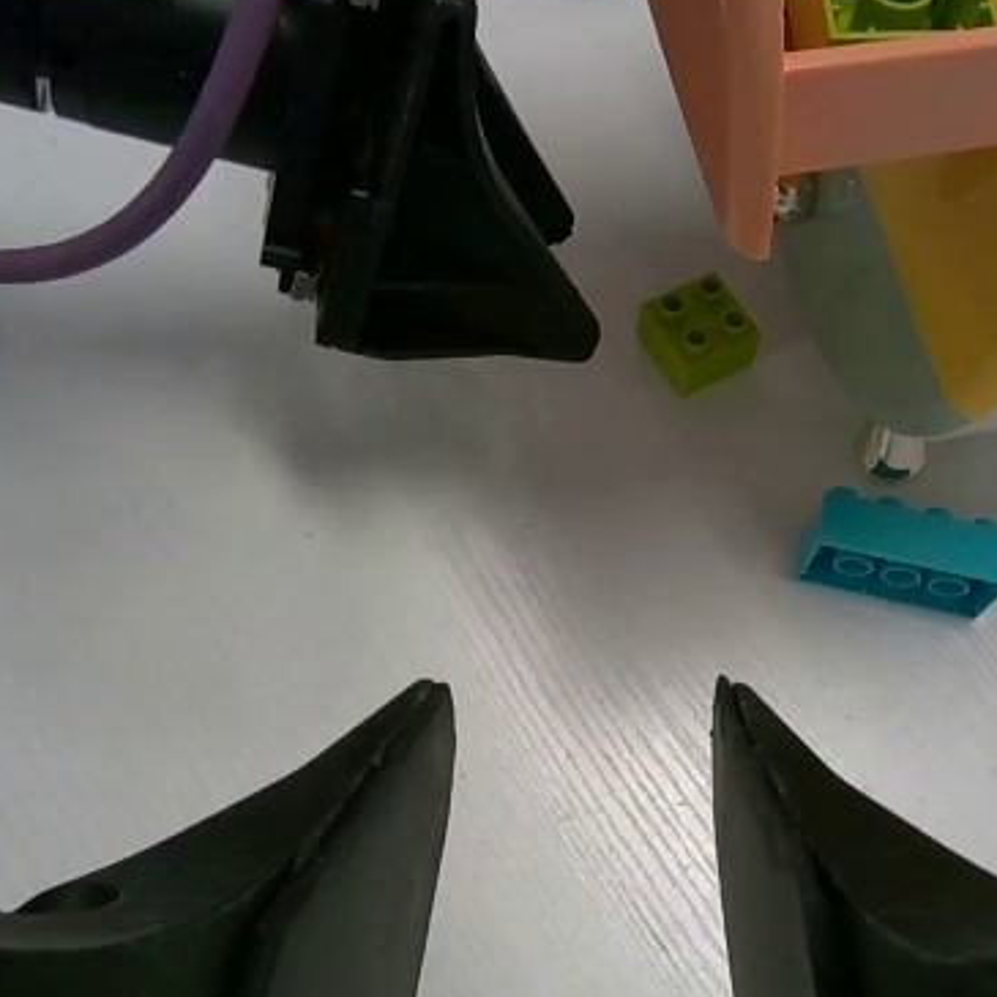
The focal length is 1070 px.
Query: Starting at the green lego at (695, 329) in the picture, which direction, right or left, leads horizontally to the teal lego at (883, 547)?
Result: Right.
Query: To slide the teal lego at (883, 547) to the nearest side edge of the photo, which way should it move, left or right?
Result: Right.
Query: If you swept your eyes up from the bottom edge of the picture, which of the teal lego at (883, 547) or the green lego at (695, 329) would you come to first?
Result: The teal lego.
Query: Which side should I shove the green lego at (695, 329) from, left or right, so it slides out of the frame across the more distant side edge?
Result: Right.
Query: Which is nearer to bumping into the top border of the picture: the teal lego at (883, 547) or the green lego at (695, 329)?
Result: The green lego.
